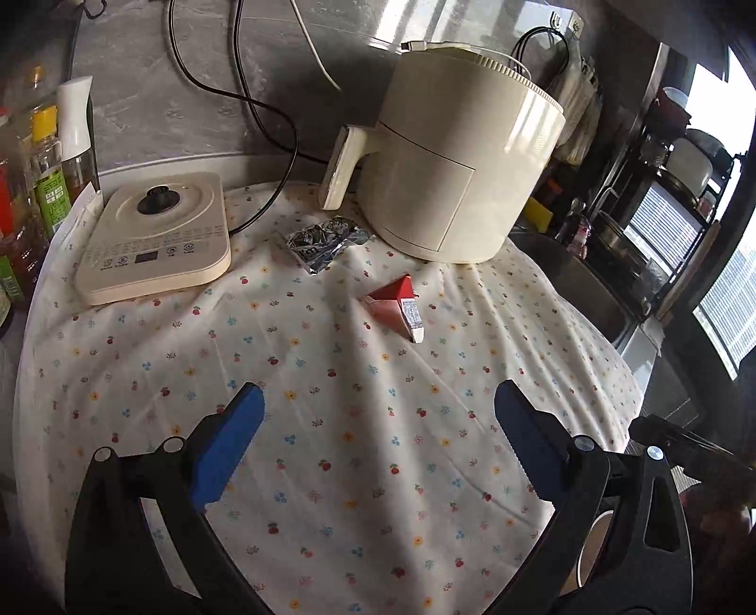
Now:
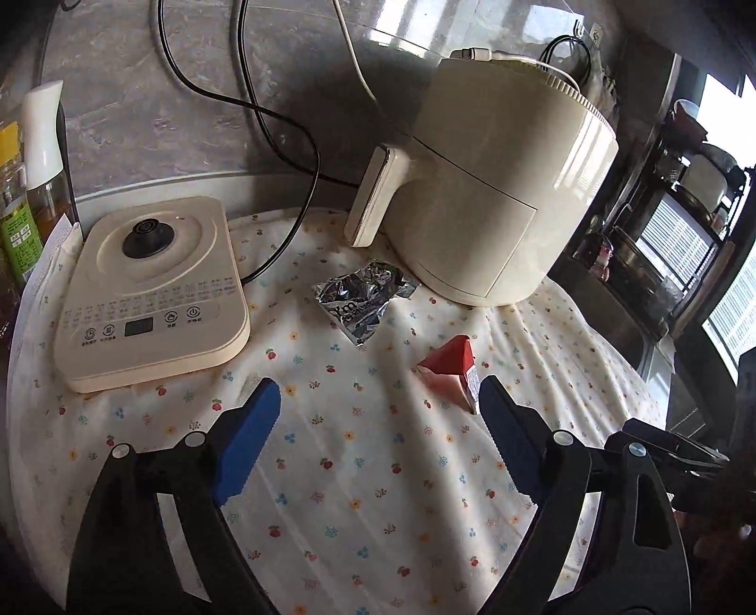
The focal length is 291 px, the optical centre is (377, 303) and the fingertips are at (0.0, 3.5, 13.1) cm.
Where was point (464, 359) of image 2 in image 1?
[401, 289]
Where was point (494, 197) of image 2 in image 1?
[437, 162]
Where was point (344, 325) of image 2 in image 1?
[306, 263]
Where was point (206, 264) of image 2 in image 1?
[202, 217]
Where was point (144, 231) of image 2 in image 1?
[156, 194]
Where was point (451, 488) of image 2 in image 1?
[379, 395]
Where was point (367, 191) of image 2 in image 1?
[334, 163]
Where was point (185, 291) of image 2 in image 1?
[183, 234]
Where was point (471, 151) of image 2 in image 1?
[416, 124]
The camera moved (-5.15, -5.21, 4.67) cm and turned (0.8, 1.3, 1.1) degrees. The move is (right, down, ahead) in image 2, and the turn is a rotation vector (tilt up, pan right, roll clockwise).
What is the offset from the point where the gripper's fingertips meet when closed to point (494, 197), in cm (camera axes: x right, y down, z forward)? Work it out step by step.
Same point in image 1: (437, 162)
Lens distortion: too large to triangulate
Depth ≈ 22.5 cm
Right of the camera ≈ 10.1 cm
Down from the camera ≈ -9.1 cm
From the fingertips = (right, down, depth) − fingertips = (10.1, -9.1, 22.5) − (0.0, 3.5, 13.1) = (10.1, -12.6, 9.4) cm
Is that point where the fingertips would close? no
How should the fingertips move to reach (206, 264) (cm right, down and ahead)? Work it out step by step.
Same point in image 1: (202, 217)
Lens distortion: too large to triangulate
Depth ≈ 21.4 cm
Right of the camera ≈ -14.5 cm
Down from the camera ≈ -3.3 cm
From the fingertips = (right, down, depth) − fingertips = (-14.5, -3.3, 21.4) − (0.0, 3.5, 13.1) = (-14.5, -6.8, 8.3) cm
Is that point where the fingertips would close? no
